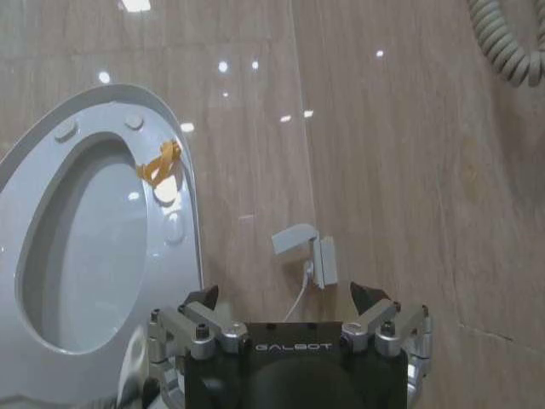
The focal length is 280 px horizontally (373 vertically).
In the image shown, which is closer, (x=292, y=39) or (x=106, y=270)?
(x=106, y=270)

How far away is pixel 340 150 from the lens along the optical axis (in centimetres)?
55.8

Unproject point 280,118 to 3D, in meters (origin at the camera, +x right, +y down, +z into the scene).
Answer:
(0.016, -0.208, 0.854)

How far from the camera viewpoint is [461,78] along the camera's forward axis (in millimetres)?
245

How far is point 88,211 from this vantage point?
0.529 meters

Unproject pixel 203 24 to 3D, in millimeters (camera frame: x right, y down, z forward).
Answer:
(-224, -431, 864)

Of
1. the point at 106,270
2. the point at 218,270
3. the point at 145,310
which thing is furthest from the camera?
the point at 218,270

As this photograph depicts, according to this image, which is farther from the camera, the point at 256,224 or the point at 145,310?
the point at 256,224

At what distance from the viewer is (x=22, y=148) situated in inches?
20.54

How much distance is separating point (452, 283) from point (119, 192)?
0.553 meters

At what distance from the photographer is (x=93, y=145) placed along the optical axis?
53.8 cm

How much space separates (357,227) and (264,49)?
22.86 inches

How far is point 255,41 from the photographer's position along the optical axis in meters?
0.875

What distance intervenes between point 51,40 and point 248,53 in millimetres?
577

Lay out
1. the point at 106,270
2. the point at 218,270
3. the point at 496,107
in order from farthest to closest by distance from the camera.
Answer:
the point at 218,270
the point at 106,270
the point at 496,107

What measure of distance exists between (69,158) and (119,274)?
19.4 centimetres

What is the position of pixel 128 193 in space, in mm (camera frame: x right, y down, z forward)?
(-286, -20, 535)

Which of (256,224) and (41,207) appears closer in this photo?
(41,207)

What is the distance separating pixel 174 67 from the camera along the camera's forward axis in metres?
0.840

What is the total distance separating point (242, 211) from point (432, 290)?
23.08 inches

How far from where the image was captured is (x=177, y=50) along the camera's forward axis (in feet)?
2.779

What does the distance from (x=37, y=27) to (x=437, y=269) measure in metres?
1.106

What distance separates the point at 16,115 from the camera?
0.777 m
